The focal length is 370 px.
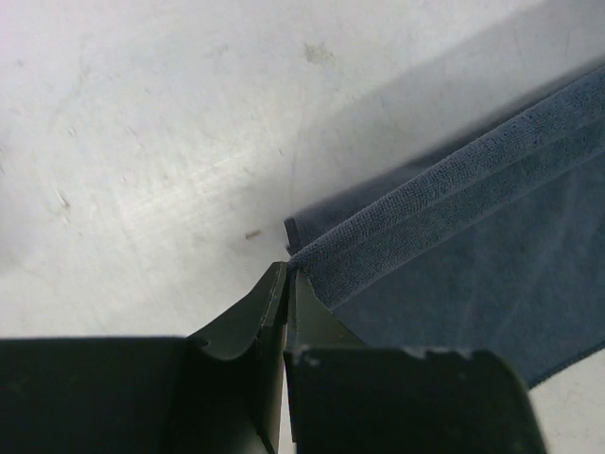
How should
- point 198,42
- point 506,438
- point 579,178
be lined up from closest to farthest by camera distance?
point 506,438 < point 198,42 < point 579,178

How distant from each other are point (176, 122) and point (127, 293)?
0.398 ft

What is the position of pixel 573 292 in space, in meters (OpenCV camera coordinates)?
(0.215, 0.048, 0.289)

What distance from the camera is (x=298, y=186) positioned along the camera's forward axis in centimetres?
25.9

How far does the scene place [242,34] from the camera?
244 mm

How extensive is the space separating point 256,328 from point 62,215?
220 mm

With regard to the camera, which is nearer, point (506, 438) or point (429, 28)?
point (506, 438)

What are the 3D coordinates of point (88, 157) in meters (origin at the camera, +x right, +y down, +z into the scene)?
(-0.139, -0.048, 0.242)

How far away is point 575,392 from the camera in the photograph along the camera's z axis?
0.305m

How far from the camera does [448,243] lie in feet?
0.886

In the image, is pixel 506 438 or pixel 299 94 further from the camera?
pixel 299 94

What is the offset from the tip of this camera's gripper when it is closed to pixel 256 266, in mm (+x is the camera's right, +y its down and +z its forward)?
(-26, 8, 113)

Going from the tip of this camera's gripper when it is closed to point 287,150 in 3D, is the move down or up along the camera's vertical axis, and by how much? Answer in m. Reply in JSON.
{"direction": "up", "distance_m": 0.072}

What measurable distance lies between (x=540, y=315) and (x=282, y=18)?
29.2 cm

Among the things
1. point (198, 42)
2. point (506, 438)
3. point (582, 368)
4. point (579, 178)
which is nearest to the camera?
point (506, 438)

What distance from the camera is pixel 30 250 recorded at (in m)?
0.244

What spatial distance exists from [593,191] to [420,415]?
0.329m

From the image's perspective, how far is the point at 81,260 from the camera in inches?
9.80

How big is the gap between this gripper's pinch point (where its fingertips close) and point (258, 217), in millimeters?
115

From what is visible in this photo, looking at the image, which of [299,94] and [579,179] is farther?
[579,179]

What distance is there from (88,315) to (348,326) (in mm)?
182

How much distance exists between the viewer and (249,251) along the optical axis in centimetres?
26.1

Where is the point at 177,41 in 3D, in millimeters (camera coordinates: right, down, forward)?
(-80, -123, 239)

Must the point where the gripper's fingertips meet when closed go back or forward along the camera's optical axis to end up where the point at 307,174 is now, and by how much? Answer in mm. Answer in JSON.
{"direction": "forward", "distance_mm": 110}

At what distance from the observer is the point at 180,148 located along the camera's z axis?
248mm

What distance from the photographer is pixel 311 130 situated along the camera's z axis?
0.256 meters

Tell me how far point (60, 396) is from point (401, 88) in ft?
0.890
